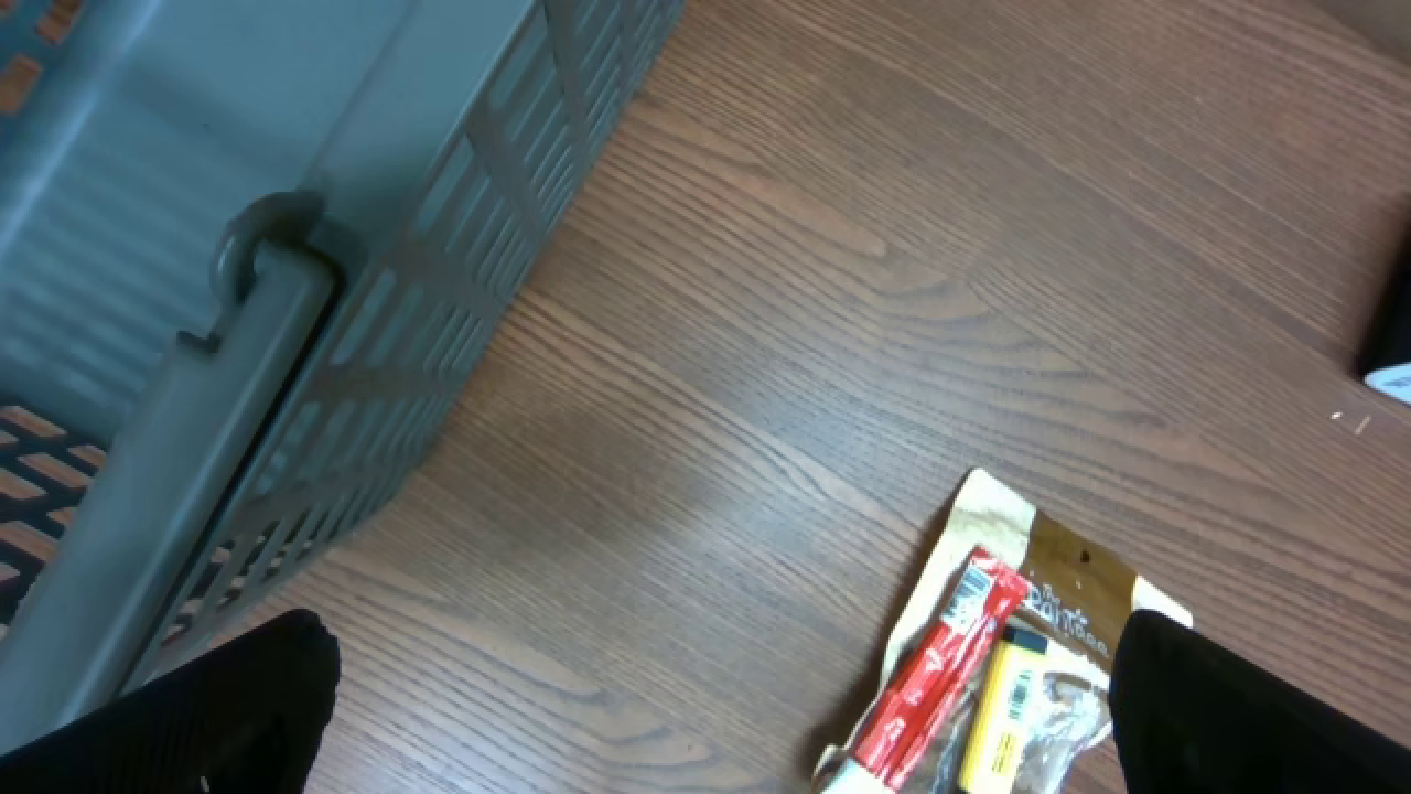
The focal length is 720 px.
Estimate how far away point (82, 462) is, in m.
0.32
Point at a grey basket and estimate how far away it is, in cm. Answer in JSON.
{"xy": [248, 331], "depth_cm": 11.2}
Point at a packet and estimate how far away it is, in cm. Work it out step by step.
Position in the image: (1085, 592)
Edge pixels: (893, 627), (1104, 737)
Apparent size = sqrt((1104 - 893)^2 + (737 - 627)^2) = 238 px
Physical size: about 12.4 cm
Distance from the camera = focal length * physical size / apparent size = 720 * 12.4 / 238 = 37.5 cm
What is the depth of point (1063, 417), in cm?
39.8
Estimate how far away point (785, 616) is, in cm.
38.5
